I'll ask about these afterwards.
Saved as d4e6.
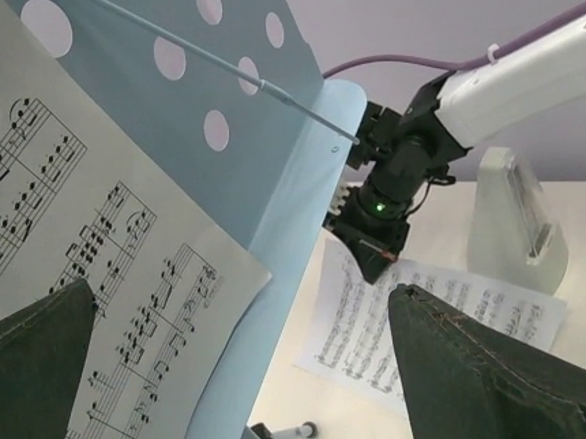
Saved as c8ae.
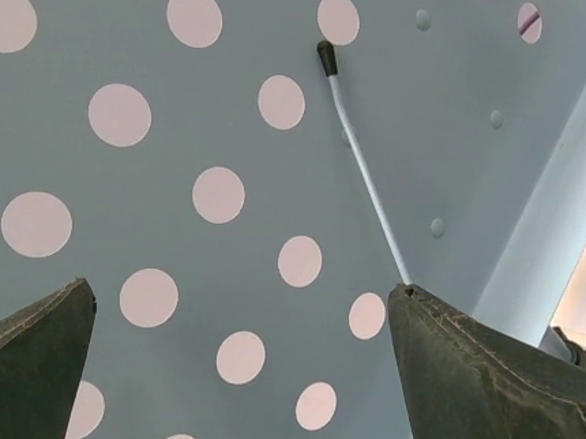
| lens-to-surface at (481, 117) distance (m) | 0.262 |
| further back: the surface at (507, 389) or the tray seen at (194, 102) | tray seen at (194, 102) |
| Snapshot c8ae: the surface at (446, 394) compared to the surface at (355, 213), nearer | surface at (446, 394) |
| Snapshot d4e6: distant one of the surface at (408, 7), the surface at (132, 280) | surface at (408, 7) |
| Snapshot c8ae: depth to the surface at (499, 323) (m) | 0.256 |
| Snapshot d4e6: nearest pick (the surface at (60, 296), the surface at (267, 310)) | surface at (60, 296) |
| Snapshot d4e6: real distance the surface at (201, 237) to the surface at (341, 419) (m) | 0.513 |
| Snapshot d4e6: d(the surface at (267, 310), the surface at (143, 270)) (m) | 0.068 |
